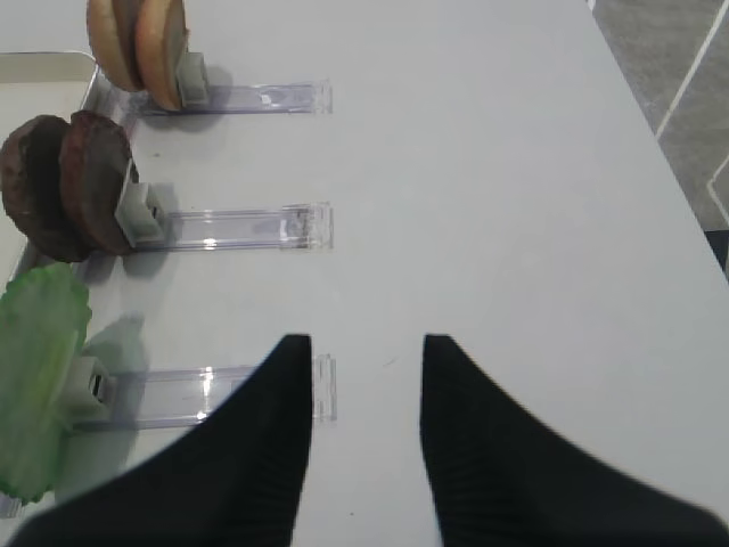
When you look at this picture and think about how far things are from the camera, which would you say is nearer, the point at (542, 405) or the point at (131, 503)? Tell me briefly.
That's the point at (131, 503).

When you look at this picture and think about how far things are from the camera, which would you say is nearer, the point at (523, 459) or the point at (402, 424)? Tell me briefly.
That's the point at (523, 459).

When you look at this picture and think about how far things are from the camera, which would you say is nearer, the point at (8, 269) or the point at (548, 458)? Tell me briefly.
That's the point at (548, 458).

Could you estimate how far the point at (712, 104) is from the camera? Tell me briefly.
The point at (712, 104) sits about 182.3 centimeters away.

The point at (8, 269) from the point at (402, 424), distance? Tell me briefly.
Looks like 28.6 centimeters.

